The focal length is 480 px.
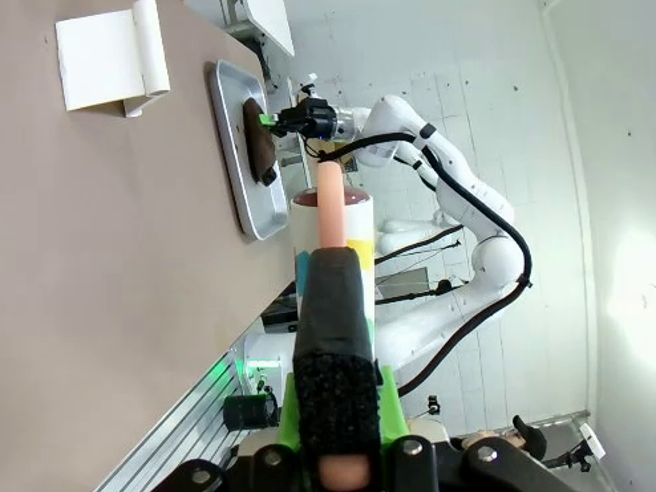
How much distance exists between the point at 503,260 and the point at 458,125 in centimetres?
321.8

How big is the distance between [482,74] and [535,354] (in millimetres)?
2509

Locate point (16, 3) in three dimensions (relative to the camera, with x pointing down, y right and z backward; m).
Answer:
(-0.238, -0.295, -0.350)

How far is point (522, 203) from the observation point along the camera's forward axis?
383.9cm

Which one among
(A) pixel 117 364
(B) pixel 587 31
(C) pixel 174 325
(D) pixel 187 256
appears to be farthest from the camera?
(B) pixel 587 31

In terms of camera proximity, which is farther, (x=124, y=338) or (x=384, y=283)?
(x=384, y=283)

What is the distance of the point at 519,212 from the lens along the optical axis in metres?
3.861

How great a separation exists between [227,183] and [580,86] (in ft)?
10.532

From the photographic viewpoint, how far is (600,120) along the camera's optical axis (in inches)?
115.00

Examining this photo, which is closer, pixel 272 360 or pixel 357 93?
pixel 272 360

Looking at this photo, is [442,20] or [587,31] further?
[442,20]

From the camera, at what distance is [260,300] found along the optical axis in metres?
0.937

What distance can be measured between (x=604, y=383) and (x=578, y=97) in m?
2.418

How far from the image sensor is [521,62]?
3605 millimetres

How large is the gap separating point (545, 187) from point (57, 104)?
3964 millimetres

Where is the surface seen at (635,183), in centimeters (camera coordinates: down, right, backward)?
(-42.8, 196.5, -263.0)

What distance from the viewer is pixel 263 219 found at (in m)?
1.039

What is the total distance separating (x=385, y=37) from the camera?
386.9 centimetres

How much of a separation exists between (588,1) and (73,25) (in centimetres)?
322.3

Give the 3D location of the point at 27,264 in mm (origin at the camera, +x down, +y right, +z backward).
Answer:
(12, -253, -350)

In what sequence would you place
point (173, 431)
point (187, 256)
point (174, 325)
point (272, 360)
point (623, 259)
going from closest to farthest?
point (174, 325), point (187, 256), point (173, 431), point (272, 360), point (623, 259)

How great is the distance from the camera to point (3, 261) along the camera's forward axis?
322 mm

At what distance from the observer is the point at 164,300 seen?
0.573 metres
